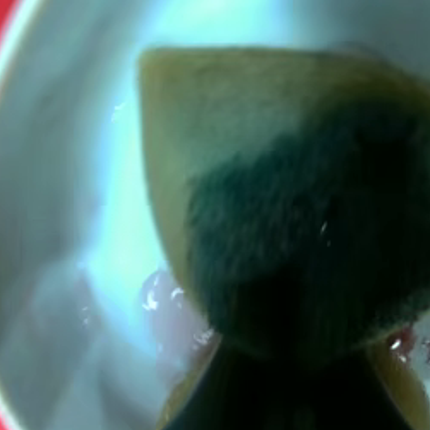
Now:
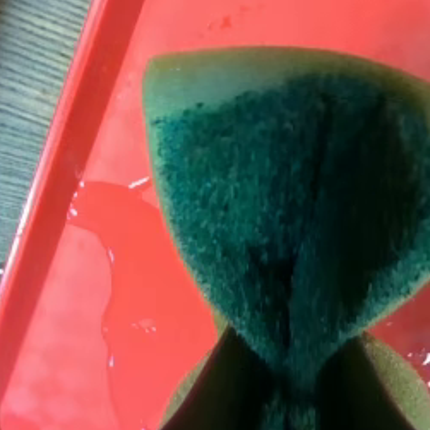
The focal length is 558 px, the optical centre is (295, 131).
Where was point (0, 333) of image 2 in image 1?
out of view
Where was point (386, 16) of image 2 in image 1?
out of view
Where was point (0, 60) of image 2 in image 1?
out of view
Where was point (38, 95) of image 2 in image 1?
out of view
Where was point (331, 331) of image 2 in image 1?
on the gripper
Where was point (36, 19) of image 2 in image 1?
out of view
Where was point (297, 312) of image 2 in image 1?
on the gripper
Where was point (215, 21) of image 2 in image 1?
out of view
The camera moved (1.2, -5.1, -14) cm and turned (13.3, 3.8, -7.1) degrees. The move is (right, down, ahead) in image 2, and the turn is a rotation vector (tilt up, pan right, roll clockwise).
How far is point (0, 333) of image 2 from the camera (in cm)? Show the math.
In image 1: out of view, so can't triangulate
Depth by eye ~ 20.8 cm
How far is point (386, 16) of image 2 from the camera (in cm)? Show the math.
In image 1: out of view, so can't triangulate
Depth by eye ~ 19.6 cm
